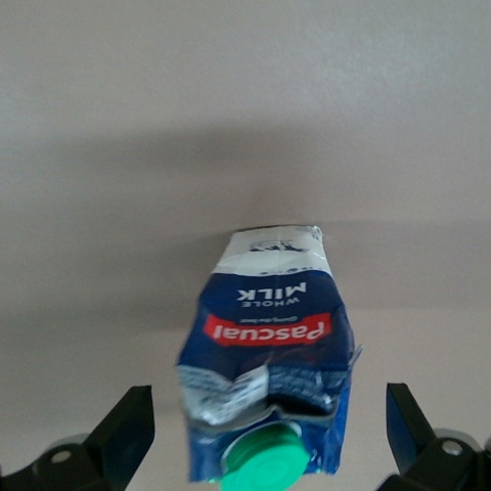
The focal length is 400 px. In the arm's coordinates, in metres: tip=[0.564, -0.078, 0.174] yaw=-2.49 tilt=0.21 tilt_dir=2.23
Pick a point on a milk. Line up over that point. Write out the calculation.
Milk: pixel (270, 343)
Spot straight below the gripper: (270, 391)
Offset right in the picture: about 0.002 m
Offset up in the picture: about 0.024 m
Picture right, in the arm's axes = (cos(yaw), sin(yaw)) = (cos(-2.49), sin(-2.49)) = (-0.795, -0.606)
Picture up, in the arm's axes = (-sin(yaw), cos(yaw)) = (0.606, -0.795)
Move = offset right * picture right + offset up * picture up = 0.002 * (-0.795, -0.606) + 0.024 * (0.606, -0.795) = (0.013, -0.020) m
Goal = tip + move = (0.564, -0.078) + (0.013, -0.020) = (0.577, -0.098) m
Length of the move = sqrt(0.013^2 + (-0.020)^2) = 0.024 m
Already lined up (within 0.02 m)? 0.024 >= 0.02, so no
